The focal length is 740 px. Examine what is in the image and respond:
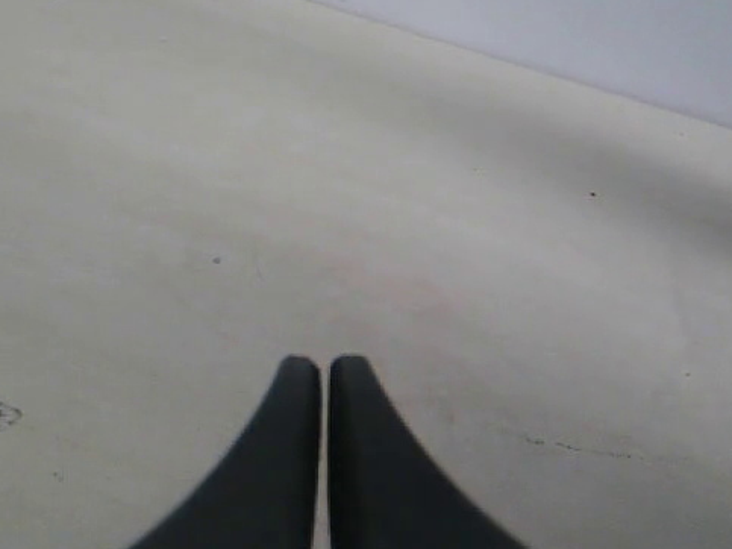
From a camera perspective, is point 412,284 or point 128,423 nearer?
point 128,423

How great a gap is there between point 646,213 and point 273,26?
1.096ft

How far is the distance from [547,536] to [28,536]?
0.633ft

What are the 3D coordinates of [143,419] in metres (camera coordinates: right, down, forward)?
(-0.090, 0.058, 0.306)

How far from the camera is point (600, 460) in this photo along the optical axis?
344 millimetres

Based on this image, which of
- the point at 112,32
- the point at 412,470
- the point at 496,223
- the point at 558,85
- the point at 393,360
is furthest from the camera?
the point at 558,85

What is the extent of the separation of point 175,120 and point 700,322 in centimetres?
34.0

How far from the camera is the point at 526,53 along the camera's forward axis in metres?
0.652

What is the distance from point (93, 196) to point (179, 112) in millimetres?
108

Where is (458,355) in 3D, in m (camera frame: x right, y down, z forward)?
(0.045, 0.039, 0.373)

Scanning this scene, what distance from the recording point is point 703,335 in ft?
1.401

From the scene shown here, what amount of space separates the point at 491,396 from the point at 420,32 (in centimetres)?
41.2

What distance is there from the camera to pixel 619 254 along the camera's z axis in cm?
47.0

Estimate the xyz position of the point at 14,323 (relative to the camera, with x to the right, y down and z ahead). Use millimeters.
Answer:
(-154, 21, 327)

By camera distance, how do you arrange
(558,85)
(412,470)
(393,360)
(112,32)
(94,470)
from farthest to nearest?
(558,85) > (112,32) > (393,360) > (94,470) > (412,470)

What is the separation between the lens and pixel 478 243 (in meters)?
0.446

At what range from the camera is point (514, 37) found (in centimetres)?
64.5

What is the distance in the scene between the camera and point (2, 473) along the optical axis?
0.276 meters

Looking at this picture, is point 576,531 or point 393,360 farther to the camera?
point 393,360

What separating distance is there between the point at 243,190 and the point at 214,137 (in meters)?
0.059

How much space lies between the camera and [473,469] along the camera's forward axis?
32.4cm

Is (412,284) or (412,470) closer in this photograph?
(412,470)

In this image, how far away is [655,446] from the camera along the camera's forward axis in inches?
14.06
